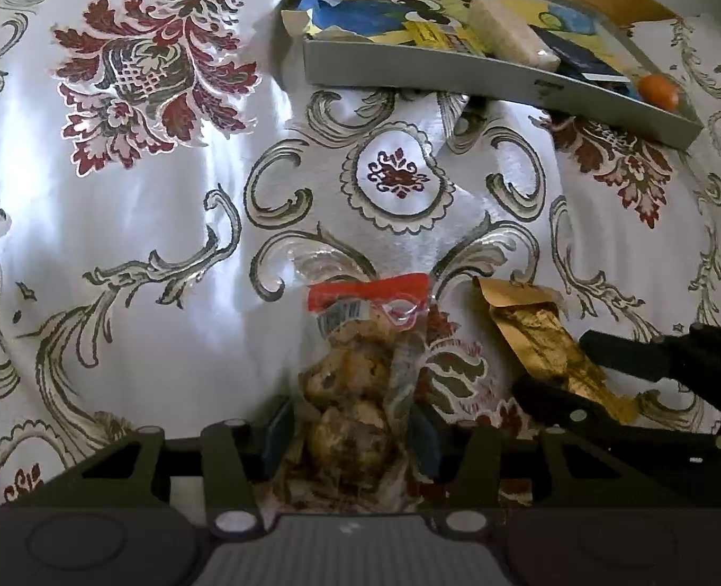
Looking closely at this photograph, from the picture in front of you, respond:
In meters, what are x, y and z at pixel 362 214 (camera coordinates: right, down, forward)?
(0.001, -0.040, 0.196)

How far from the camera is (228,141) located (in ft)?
0.70

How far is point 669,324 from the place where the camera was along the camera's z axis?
0.20 m

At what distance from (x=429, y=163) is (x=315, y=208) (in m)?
0.08

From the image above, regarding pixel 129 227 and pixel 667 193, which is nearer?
pixel 129 227

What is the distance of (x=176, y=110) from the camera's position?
192mm

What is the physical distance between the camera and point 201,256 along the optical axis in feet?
0.59

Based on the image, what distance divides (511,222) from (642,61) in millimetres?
322

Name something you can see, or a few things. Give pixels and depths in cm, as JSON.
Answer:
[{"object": "satin cloth", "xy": [147, 220], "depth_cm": 17.4}]

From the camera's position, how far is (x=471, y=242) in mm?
195

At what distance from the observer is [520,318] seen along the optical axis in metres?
0.18

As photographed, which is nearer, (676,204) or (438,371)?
(438,371)

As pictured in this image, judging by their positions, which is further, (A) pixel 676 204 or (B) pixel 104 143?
(A) pixel 676 204

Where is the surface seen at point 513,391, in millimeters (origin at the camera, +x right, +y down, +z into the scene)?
(72, 46, 171)

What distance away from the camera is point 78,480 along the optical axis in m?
0.06

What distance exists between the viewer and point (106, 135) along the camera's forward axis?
0.562 ft

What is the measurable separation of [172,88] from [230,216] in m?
0.09

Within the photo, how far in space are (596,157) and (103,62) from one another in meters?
0.33
